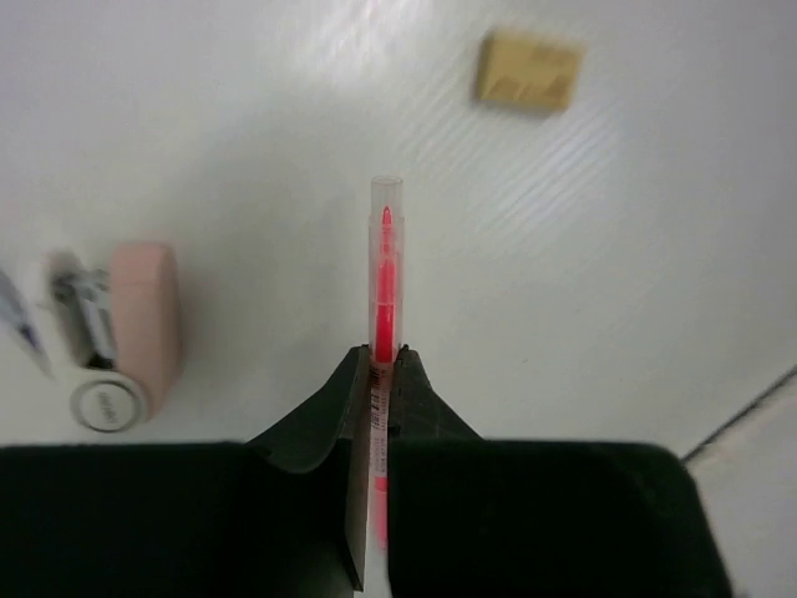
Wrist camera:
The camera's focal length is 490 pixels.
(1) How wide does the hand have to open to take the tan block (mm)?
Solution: roughly 34 millimeters
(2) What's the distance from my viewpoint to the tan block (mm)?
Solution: roughly 164 millimeters
